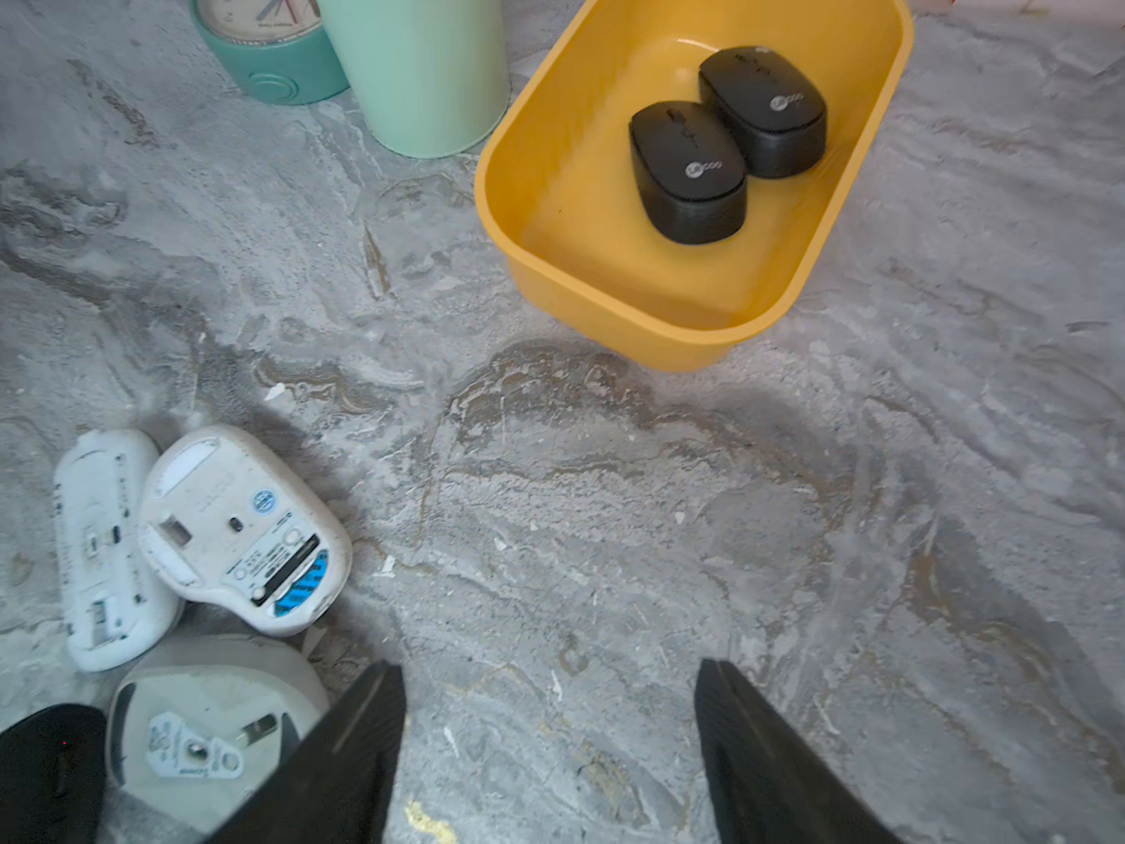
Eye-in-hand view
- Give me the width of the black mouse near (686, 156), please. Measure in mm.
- 60 millimetres
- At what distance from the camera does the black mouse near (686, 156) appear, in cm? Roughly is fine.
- 27 centimetres
